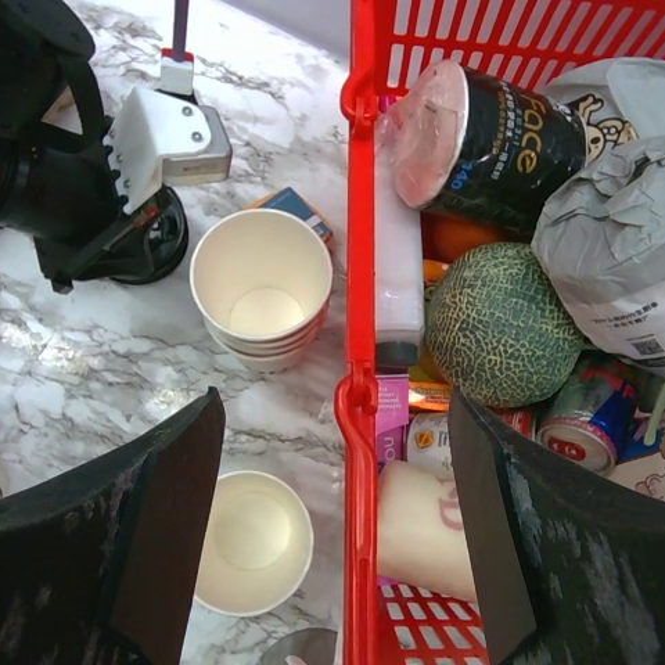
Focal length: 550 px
The basket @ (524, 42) sits 38cm from the gripper's fingertips.
Lining my fingers up with the cup @ (256, 560) takes a sideways move of 7cm to the left.
Ignoring sideways offset, the cup @ (256, 560) is ahead of the fingertips along the gripper's axis by 5cm.
